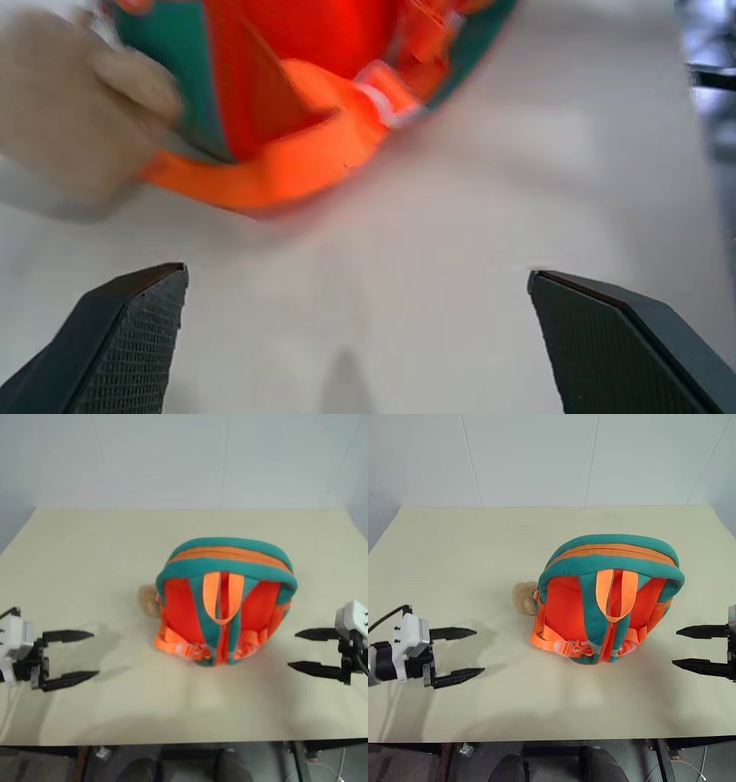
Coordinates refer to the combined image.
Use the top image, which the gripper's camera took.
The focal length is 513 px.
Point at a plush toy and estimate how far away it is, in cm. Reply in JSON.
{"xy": [55, 101], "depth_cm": 19.4}
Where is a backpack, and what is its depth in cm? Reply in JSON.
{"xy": [308, 56], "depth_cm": 20.8}
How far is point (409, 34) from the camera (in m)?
0.23
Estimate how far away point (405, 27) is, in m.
0.23
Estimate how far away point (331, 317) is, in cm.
21.0
